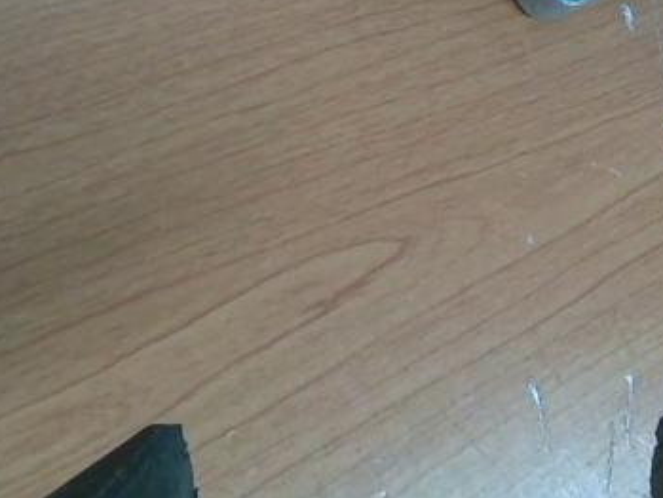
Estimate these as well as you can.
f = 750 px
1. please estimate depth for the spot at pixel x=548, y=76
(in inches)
8.1 inches
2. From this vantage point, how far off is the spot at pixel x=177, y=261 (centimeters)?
16.9 centimeters
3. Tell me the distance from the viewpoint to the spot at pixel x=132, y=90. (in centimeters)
16.8 centimeters
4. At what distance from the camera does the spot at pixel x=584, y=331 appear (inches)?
8.0 inches
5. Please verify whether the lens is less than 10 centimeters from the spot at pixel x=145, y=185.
no
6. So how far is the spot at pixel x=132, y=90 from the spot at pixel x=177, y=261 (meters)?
0.039 meters
